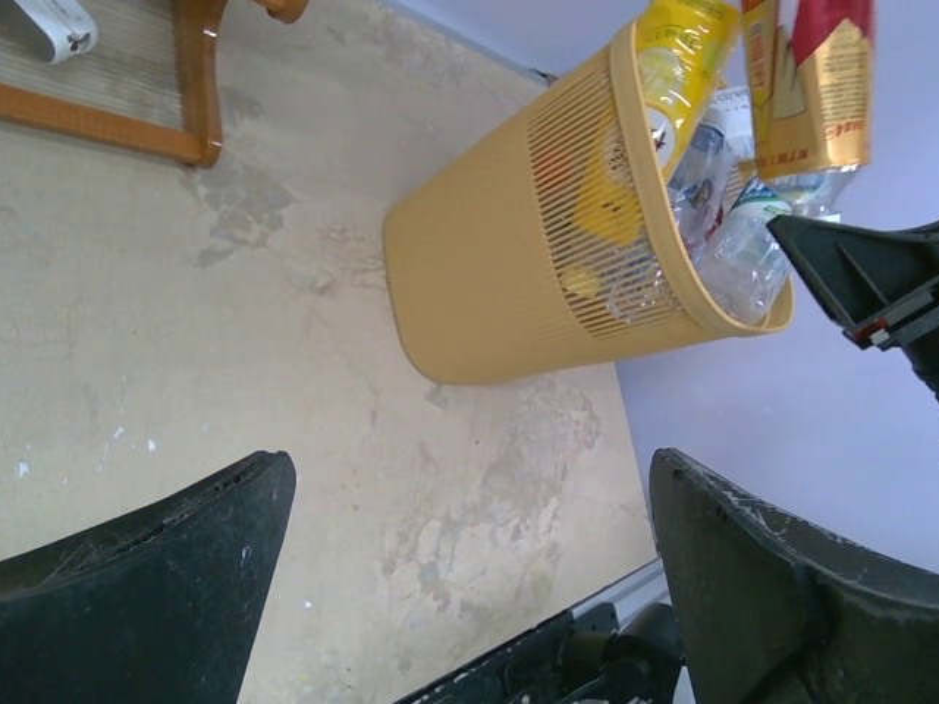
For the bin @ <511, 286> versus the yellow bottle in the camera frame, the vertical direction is down.
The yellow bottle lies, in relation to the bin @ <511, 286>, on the right side of it in the image.
